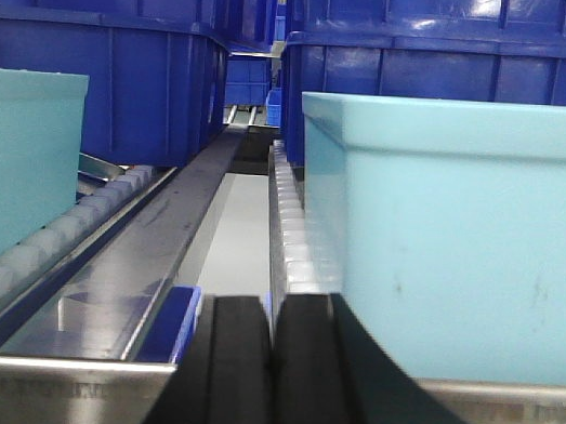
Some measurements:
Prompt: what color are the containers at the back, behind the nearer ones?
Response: They're dark blue.

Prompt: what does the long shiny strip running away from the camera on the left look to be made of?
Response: It looks like metal.

Prompt: Camera-wise, the surface at (155,101) or the surface at (248,360), which is closer?
Response: the surface at (248,360)

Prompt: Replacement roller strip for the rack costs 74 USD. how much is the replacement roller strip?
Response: 74 USD

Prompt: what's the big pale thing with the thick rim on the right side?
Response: a plastic bin

